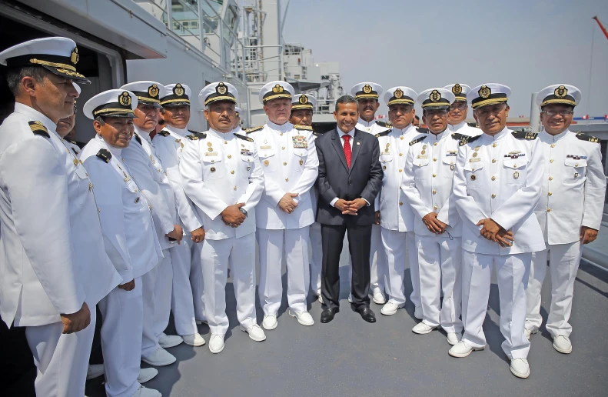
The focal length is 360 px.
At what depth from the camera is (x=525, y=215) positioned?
254 cm

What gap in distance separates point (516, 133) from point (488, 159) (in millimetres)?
275

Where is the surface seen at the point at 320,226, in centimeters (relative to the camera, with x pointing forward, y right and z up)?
(378, 18, -30)

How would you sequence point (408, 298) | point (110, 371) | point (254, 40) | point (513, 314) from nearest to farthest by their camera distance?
point (110, 371) < point (513, 314) < point (408, 298) < point (254, 40)

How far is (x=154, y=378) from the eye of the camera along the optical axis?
2.60 meters

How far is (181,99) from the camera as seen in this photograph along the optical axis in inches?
133

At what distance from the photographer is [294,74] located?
73.1 feet

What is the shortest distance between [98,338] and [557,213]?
13.4ft

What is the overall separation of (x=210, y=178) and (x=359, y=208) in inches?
53.7

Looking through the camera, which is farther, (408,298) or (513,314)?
(408,298)

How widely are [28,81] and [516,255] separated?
3105 millimetres

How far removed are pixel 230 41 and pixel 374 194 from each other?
35.1 ft

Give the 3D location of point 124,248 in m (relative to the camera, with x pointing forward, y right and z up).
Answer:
(2.17, -1.09, -0.31)

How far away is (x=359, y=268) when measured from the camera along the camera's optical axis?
3.45m

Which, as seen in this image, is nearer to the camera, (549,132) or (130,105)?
(130,105)

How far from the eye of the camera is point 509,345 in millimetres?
2656

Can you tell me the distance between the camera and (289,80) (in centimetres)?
2011

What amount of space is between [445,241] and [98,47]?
3762mm

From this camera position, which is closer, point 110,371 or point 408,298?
point 110,371

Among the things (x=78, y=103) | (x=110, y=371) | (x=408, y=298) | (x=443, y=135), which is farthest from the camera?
(x=78, y=103)

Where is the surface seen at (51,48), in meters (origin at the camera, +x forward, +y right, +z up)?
(1.60, -1.13, 0.67)

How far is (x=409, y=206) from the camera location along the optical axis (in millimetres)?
3391

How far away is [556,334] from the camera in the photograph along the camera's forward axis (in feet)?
9.55
